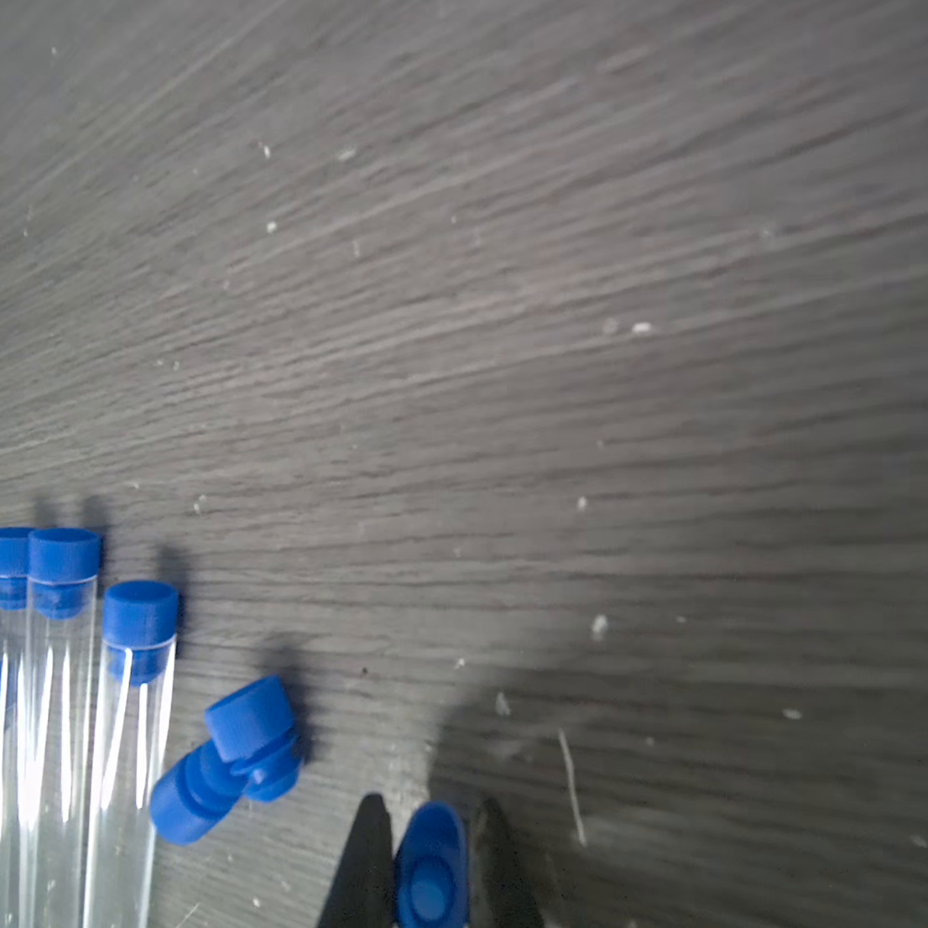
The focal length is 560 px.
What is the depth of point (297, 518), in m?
0.115
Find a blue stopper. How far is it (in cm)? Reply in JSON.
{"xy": [197, 789], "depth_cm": 11.8}
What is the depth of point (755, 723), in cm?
7.6
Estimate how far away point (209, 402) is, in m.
0.127
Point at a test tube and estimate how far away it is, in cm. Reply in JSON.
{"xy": [141, 605], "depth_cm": 12.5}
